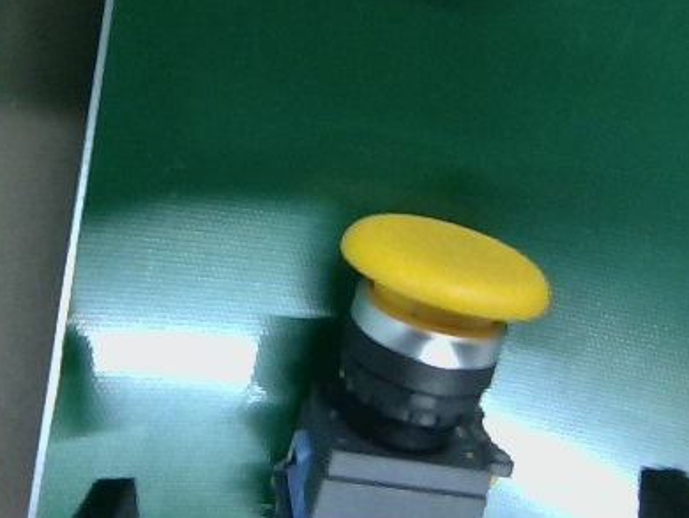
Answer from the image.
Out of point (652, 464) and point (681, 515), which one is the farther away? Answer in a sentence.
Between point (652, 464) and point (681, 515), the greater distance from the camera belongs to point (652, 464).
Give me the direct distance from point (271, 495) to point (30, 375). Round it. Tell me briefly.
The 3D distance between point (271, 495) and point (30, 375) comes to 9 centimeters.
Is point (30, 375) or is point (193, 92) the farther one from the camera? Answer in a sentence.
Of point (30, 375) and point (193, 92), the more remote from the camera is point (30, 375).
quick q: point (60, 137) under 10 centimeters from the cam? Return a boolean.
False
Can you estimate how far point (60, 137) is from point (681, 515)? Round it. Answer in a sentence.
The direct distance between point (681, 515) and point (60, 137) works out to 17 centimeters.
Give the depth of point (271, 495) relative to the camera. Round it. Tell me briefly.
The z-distance from the camera to point (271, 495) is 18 centimeters.
